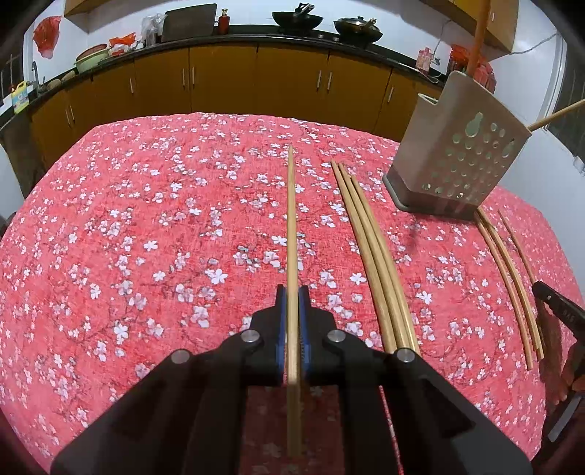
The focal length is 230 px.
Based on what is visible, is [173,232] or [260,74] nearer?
[173,232]

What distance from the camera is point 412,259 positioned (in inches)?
6.37

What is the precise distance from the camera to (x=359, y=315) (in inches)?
5.04

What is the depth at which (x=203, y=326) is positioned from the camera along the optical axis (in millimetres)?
110

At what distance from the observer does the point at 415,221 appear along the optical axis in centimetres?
19.3

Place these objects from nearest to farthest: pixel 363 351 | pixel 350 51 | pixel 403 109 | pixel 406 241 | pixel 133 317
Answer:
pixel 363 351 → pixel 133 317 → pixel 406 241 → pixel 350 51 → pixel 403 109

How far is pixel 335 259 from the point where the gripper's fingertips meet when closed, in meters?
0.042

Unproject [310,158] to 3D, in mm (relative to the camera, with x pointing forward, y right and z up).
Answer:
(231, 20, 87)

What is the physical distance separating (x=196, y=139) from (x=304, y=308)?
0.232 meters

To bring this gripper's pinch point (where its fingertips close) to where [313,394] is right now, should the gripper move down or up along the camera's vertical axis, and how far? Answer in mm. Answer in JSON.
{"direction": "down", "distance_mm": 46}

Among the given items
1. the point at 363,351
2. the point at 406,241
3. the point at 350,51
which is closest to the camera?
the point at 363,351

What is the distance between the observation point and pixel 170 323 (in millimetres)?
107

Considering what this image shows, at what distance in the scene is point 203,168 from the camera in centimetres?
19.7

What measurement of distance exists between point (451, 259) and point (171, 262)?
0.749 ft

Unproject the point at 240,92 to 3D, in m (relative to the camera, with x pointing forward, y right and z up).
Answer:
(1.046, -0.286, 0.818)

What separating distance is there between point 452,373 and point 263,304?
0.139 meters

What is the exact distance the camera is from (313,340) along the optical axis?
79 millimetres

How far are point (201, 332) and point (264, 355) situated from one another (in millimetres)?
55

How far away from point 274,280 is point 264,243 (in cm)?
2.8

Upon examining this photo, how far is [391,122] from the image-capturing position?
1193mm

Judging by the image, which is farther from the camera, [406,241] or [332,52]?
[332,52]

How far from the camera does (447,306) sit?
0.137 metres

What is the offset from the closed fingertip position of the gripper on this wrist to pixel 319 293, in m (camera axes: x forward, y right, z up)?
(0.004, 0.017, 0.001)

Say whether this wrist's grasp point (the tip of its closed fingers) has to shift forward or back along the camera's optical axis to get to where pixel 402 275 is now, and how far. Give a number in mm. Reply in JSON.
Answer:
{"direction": "forward", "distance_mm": 21}

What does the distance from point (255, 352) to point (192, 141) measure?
24.1cm

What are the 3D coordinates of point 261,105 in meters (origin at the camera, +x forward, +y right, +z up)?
(1.122, -0.171, 0.762)

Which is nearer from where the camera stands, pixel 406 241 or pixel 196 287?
pixel 196 287
